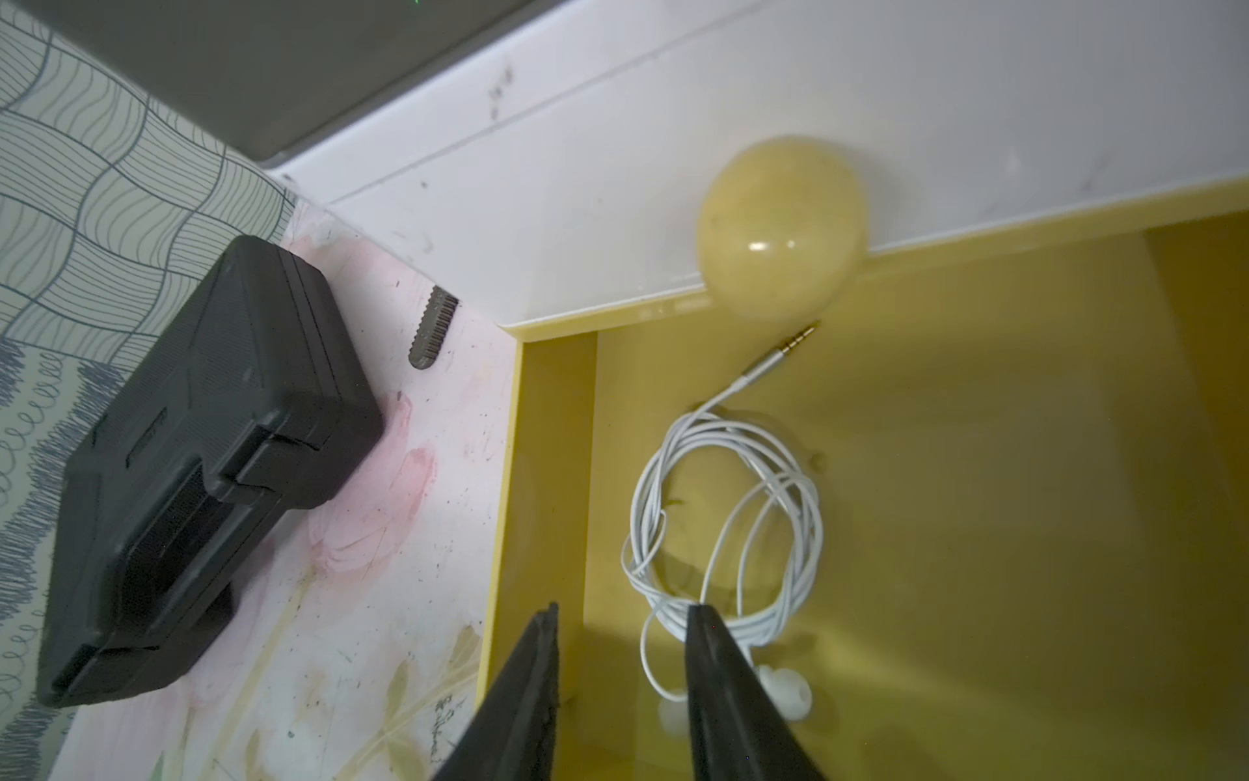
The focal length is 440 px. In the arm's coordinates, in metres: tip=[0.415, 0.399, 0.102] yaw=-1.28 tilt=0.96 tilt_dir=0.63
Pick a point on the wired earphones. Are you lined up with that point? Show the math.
Wired earphones: pixel (766, 625)
Going straight down, the gripper lands at: (713, 616)
Offset right in the picture ~ 0.020 m
Offset up in the picture ~ -0.002 m
Picture right, in the arm's axes = (cos(yaw), sin(yaw)) = (cos(-1.28), sin(-1.28)) = (0.287, -0.958)
Picture up, in the arm's axes = (-sin(yaw), cos(yaw)) = (0.958, 0.287)
Move = offset right * picture right + offset up * picture up = 0.020 * (0.287, -0.958) + (-0.002) * (0.958, 0.287) = (0.004, -0.020) m
New position = tip + move = (0.415, 0.399) + (0.004, -0.020) = (0.419, 0.379) m
Distance to move = sqrt(0.004**2 + (-0.020)**2) = 0.02040 m
Lined up (within 0.02 m)? 0.02040 >= 0.02, so no
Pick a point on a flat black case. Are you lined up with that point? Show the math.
Flat black case: pixel (201, 466)
Going straight down, the gripper lands at: (713, 616)
Offset right in the picture ~ -0.274 m
Offset up in the picture ~ 0.066 m
Picture right, in the arm's axes = (cos(yaw), sin(yaw)) = (cos(-1.28), sin(-1.28)) = (0.287, -0.958)
Picture up, in the arm's axes = (-sin(yaw), cos(yaw)) = (0.958, 0.287)
Move = offset right * picture right + offset up * picture up = -0.274 * (0.287, -0.958) + 0.066 * (0.958, 0.287) = (-0.015, 0.281) m
New position = tip + move = (0.415, 0.399) + (-0.015, 0.281) = (0.400, 0.680) m
Distance to move = sqrt((-0.015)**2 + 0.281**2) = 0.281 m
Lined up (within 0.02 m)? 0.281 >= 0.02, so no
